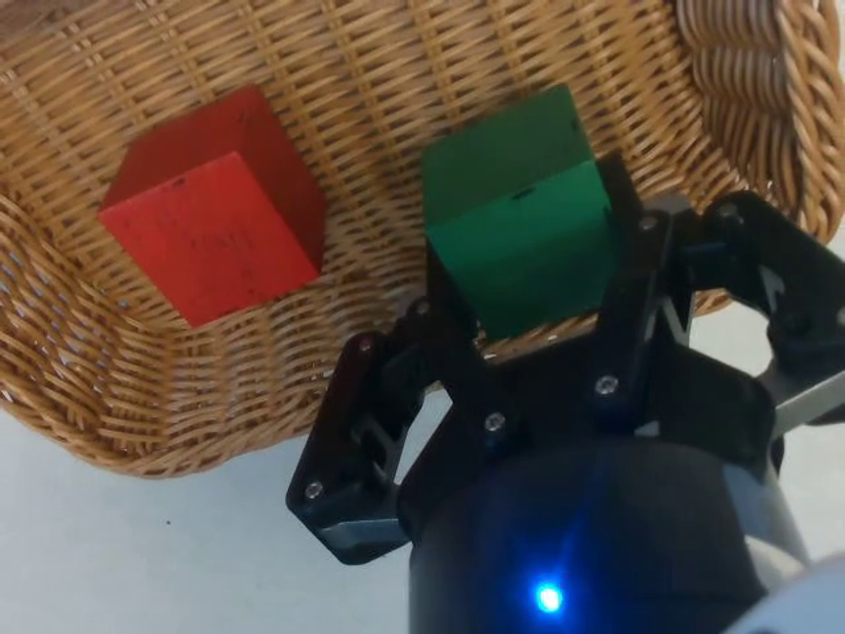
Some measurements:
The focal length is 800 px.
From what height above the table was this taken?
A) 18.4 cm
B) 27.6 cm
B
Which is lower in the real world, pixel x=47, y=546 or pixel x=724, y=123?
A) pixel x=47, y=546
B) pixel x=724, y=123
A
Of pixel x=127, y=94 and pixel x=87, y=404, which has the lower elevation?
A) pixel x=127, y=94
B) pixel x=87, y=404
A
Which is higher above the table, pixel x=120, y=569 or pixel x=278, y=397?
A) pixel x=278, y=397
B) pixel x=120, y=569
A
